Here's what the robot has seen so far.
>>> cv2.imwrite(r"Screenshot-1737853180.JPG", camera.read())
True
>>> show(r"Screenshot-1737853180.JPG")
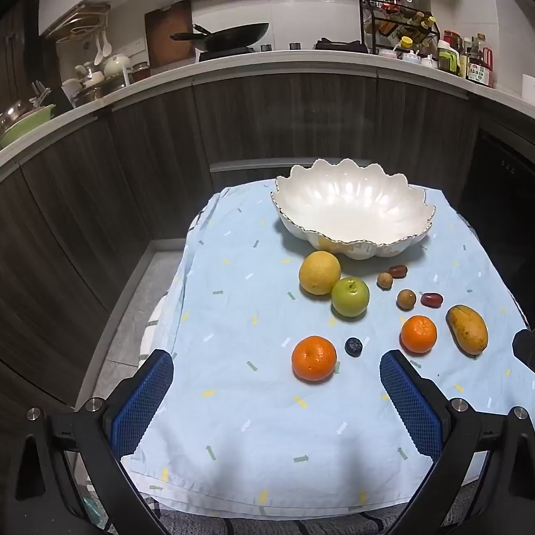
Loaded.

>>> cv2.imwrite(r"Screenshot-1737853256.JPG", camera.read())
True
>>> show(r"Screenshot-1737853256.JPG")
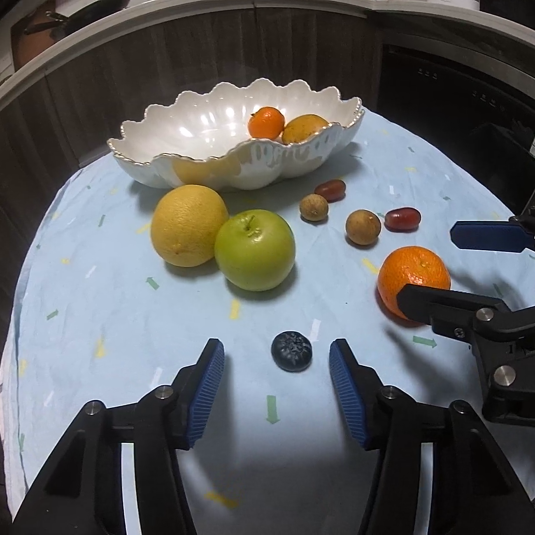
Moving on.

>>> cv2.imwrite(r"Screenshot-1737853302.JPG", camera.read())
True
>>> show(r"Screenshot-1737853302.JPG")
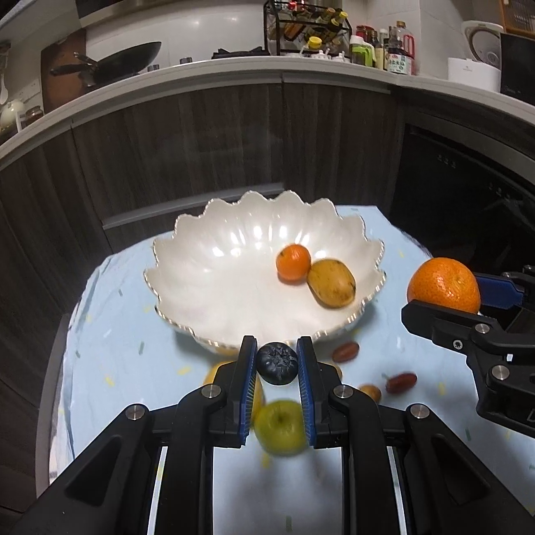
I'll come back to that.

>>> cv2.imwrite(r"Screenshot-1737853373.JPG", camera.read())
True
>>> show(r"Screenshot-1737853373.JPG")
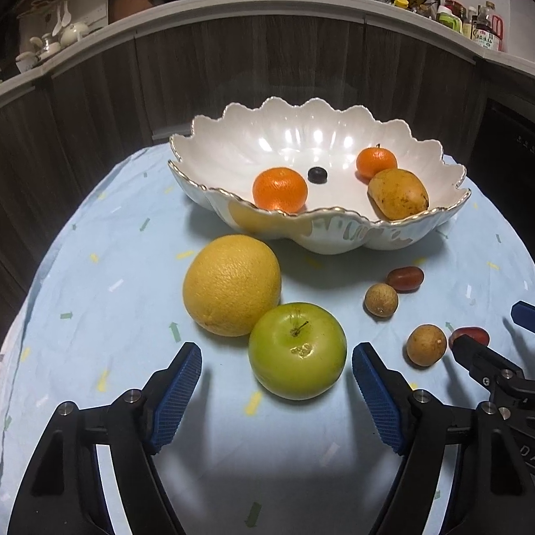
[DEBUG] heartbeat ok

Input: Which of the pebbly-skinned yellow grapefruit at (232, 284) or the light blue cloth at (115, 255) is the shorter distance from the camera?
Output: pebbly-skinned yellow grapefruit
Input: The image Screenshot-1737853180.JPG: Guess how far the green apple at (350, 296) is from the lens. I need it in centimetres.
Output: 28.6
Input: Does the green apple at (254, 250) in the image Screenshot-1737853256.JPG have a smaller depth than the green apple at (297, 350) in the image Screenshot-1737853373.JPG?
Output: No
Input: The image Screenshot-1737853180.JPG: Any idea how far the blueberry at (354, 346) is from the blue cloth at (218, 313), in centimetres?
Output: 17.5
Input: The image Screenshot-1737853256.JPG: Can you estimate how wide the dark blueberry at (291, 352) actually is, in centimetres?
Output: 2.0
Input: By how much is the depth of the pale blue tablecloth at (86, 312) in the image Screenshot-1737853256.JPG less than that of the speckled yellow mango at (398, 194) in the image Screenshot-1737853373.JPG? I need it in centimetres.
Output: 3.8
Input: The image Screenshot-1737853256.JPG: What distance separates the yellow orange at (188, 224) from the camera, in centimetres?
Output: 14.0
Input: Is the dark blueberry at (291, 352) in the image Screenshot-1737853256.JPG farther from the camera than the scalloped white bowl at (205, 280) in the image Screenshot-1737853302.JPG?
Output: No
